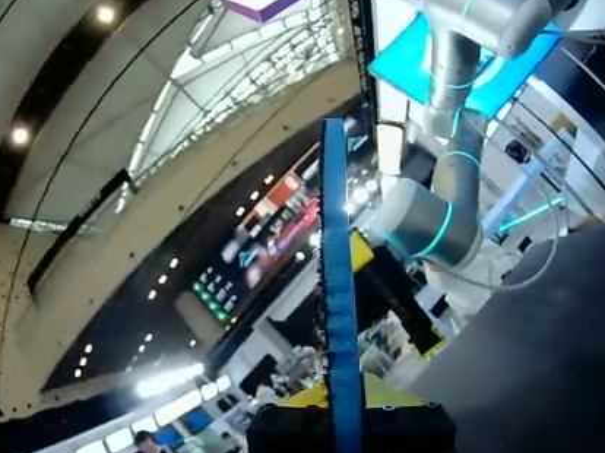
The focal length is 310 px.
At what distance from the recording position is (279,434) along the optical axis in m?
0.067

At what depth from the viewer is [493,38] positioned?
0.315 meters

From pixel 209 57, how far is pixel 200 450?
7.092 m

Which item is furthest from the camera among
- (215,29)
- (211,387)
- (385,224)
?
(211,387)

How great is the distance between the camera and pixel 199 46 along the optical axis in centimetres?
416.4

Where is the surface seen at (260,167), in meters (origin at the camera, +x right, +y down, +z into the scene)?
(-0.925, -1.285, 6.633)

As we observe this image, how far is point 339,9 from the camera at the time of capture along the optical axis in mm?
4358

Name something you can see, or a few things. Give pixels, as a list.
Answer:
- insole (335, 265)

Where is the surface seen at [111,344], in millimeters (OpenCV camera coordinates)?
(-5015, 2764, 6396)

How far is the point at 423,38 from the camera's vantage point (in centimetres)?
126.5

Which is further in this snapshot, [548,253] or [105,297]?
[105,297]

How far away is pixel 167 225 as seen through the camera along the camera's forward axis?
5.695 metres

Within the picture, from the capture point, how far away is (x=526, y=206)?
3.665m

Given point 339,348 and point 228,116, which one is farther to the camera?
point 228,116

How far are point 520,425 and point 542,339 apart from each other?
19.5 centimetres

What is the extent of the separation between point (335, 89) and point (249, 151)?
213.9cm

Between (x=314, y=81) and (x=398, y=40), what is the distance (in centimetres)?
478.3

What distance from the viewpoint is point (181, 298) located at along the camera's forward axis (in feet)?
23.786
